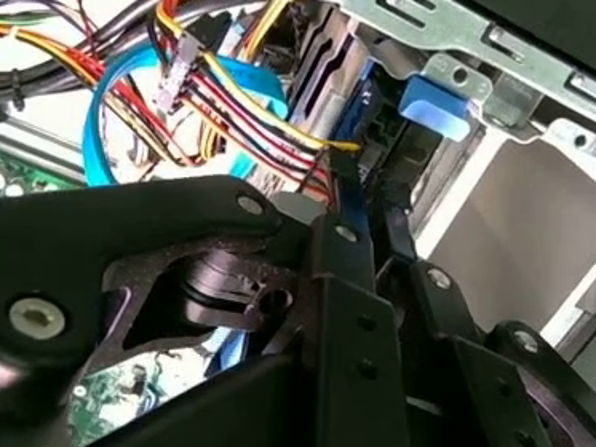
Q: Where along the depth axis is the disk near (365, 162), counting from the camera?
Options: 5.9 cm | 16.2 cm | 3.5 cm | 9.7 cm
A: 16.2 cm
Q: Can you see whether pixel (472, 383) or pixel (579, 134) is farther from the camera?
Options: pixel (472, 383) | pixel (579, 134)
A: pixel (579, 134)
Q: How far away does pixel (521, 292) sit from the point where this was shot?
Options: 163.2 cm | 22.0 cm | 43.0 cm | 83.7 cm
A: 22.0 cm
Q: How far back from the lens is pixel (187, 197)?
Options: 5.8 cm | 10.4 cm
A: 10.4 cm
